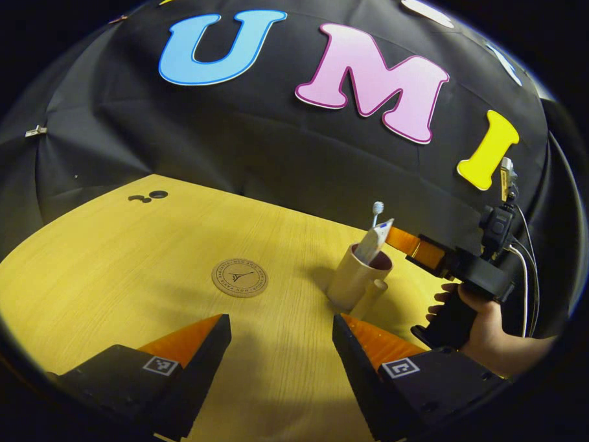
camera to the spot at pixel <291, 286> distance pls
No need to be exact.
33 cm

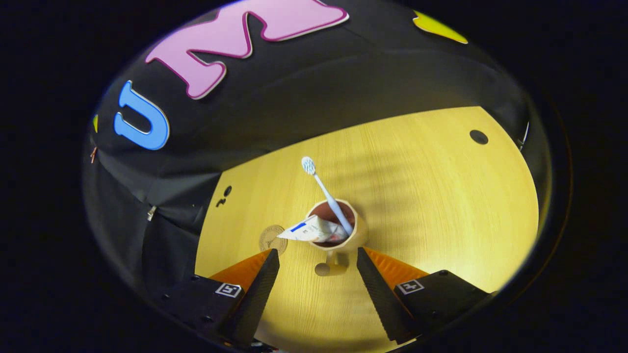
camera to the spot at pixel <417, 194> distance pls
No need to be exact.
25 cm

